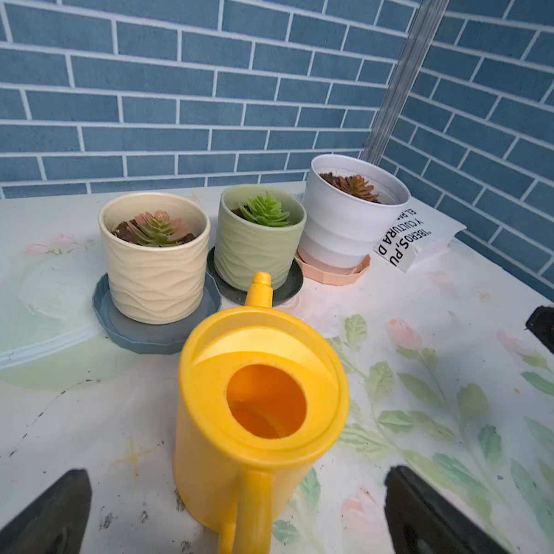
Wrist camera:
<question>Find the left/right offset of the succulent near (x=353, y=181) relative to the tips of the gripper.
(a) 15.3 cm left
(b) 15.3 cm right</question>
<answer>(b) 15.3 cm right</answer>
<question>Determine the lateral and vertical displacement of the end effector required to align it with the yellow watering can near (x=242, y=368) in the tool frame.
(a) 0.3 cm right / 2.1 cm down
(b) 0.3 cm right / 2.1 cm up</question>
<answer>(a) 0.3 cm right / 2.1 cm down</answer>
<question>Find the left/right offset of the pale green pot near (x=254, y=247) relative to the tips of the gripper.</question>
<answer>1.9 cm right</answer>
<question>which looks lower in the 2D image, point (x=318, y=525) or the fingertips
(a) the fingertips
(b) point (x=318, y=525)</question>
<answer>(b) point (x=318, y=525)</answer>
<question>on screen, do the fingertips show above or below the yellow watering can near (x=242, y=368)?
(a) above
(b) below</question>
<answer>(b) below</answer>
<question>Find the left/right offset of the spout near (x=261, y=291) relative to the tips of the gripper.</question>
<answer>1.8 cm right</answer>
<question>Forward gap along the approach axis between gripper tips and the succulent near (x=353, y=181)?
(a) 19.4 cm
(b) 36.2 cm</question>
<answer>(b) 36.2 cm</answer>
